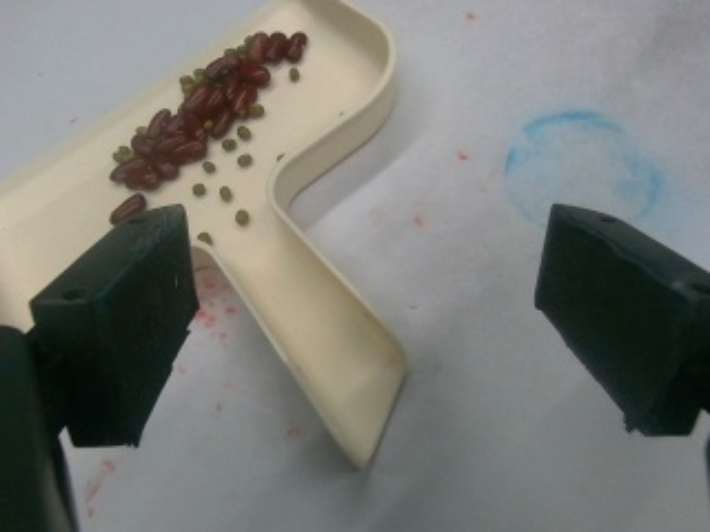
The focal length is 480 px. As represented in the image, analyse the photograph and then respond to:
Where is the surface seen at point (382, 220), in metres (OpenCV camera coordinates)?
(0.009, -0.015, 0.161)

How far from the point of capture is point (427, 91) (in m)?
0.183

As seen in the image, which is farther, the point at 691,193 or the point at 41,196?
the point at 41,196

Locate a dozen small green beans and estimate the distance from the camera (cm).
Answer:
(245, 160), 18.0 cm

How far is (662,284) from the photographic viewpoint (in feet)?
0.244

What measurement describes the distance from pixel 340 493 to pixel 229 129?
0.140m

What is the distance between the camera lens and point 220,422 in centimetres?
13.9

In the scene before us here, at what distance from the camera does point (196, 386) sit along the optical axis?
14.6 centimetres

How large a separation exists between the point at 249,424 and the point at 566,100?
15.0 cm

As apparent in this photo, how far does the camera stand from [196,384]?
0.480ft

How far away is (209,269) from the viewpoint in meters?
0.165

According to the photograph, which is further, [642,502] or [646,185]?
[646,185]

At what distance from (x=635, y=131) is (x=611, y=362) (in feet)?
0.346

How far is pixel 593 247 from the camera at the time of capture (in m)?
0.089

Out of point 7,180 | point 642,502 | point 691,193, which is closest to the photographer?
point 642,502

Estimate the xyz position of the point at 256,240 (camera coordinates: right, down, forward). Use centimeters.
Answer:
(-3.4, -0.9, 16.6)

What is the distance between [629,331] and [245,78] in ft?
0.567

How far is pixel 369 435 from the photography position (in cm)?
13.0
